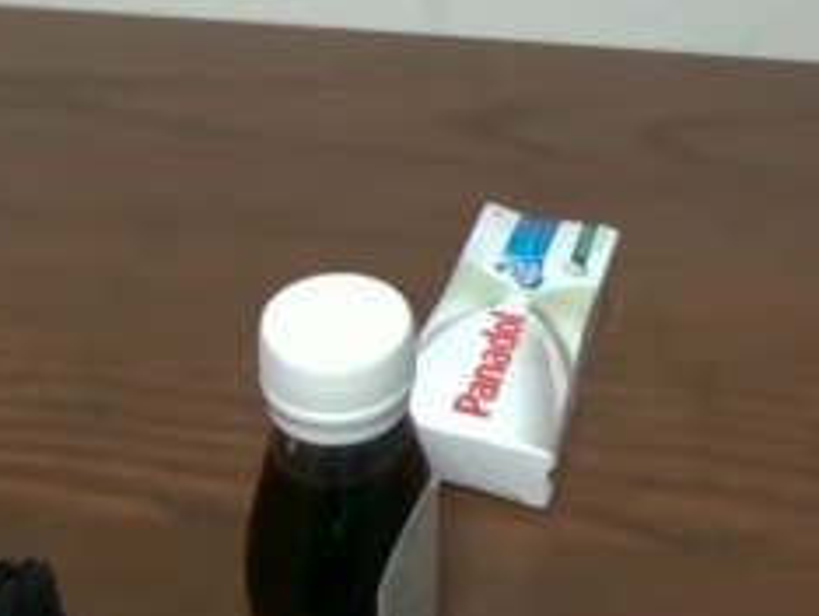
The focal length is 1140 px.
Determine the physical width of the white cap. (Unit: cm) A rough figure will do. Close to 3 centimetres.
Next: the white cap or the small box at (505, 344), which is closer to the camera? The closer one is the white cap.
